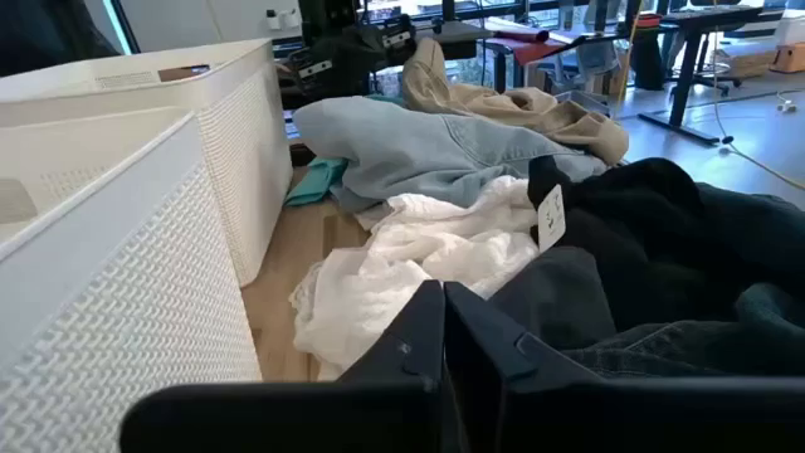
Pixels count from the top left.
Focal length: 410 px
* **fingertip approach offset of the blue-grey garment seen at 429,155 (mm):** 326
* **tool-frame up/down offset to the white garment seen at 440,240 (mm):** 74 down
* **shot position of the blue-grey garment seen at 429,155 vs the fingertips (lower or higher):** higher
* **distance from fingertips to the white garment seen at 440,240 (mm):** 230
